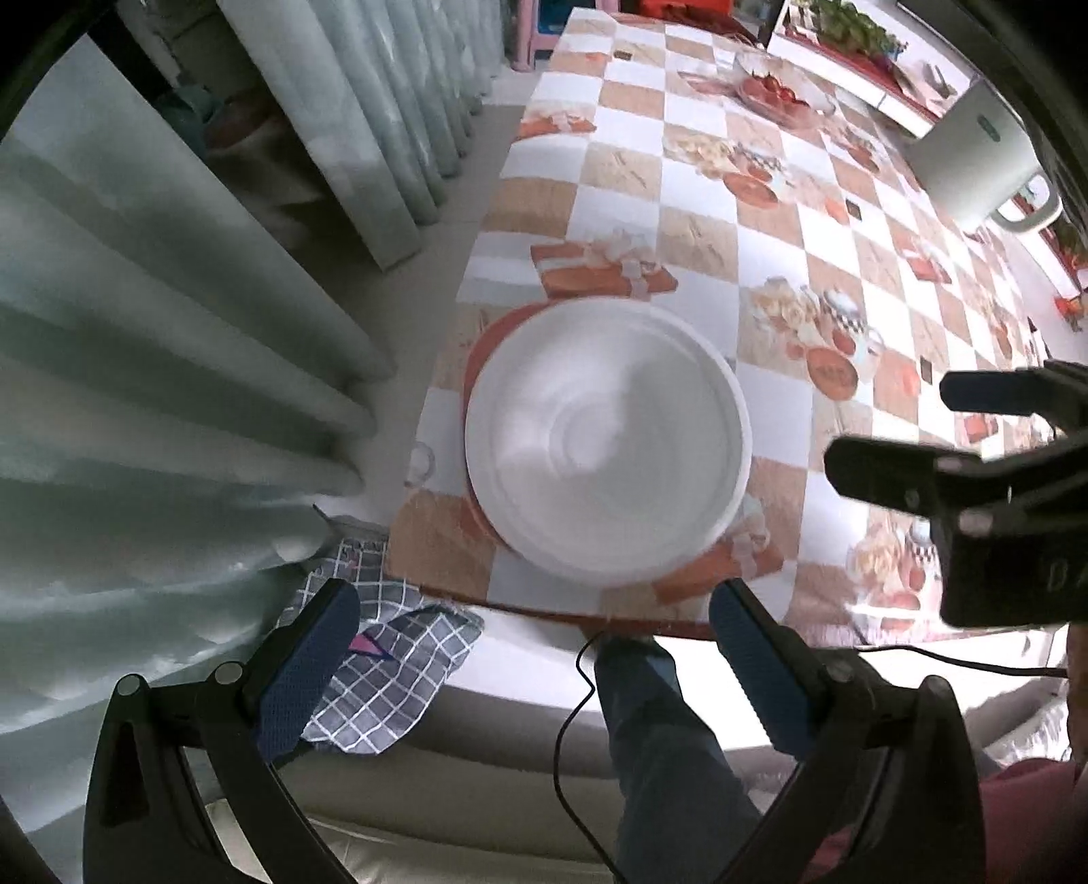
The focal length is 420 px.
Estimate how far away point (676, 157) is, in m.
0.27
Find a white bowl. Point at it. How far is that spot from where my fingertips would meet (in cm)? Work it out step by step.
Where the fingertips would meet: at (536, 568), depth ≈ 13.1 cm
White bowl: at (610, 431), depth ≈ 22.2 cm
Forward = object depth − fingertip depth = 22.2 − 13.1 = 9.1 cm
Right of the fingertips ≈ 3.9 cm
Down from the fingertips ≈ -4.9 cm
Straight-line distance = √(forward² + right² + down²) = √(9.1² + 3.9² + (-4.9)²) = 11.0 cm
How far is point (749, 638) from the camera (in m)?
0.08
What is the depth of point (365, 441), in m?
0.83
